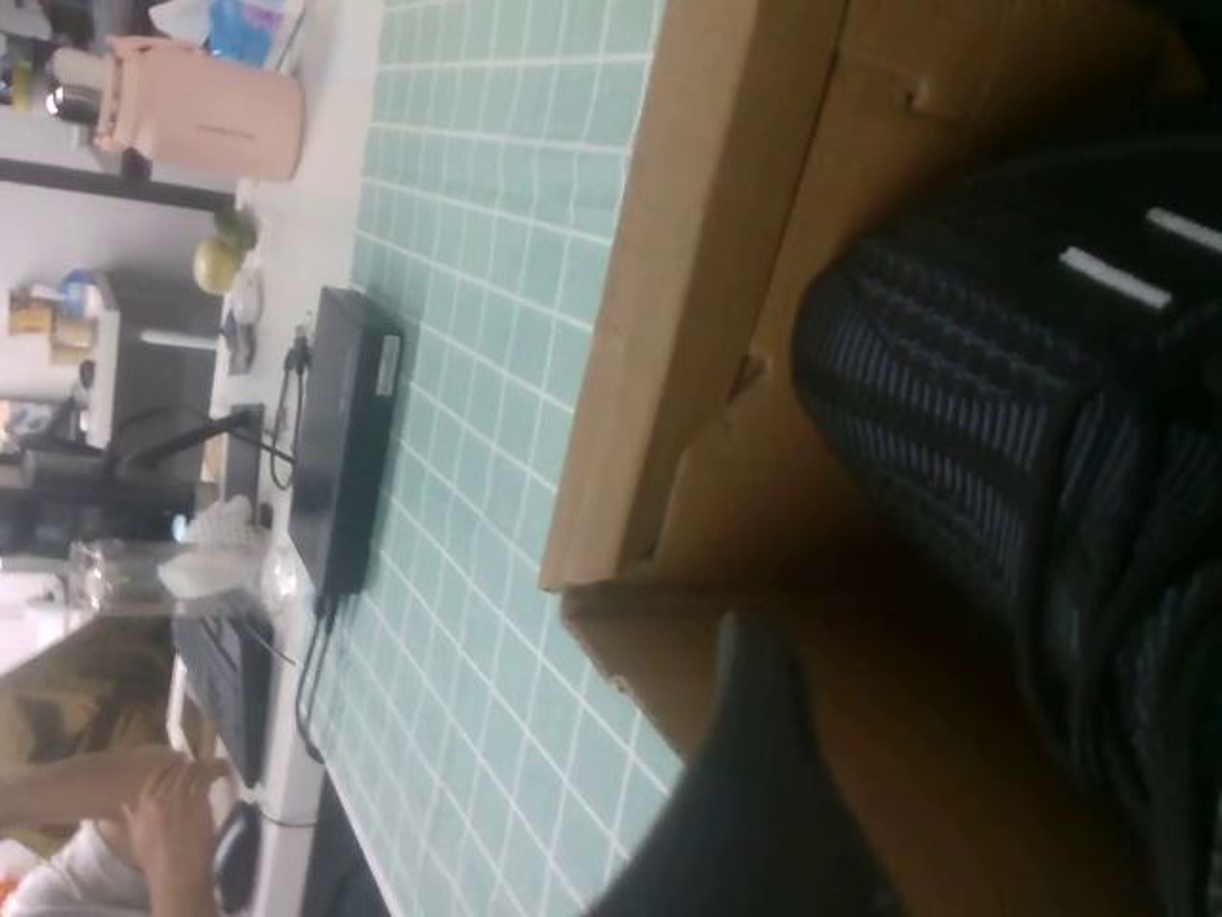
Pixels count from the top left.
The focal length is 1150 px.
Query: What's the minimum gripper opening that fits around the pink container?
(A) 0.12 m
(B) 0.04 m
(C) 0.07 m
Result: (A)
Query: How far is the pink container from where the picture was taken?
(A) 0.57 m
(B) 0.12 m
(C) 0.26 m
(D) 1.22 m
Result: (D)
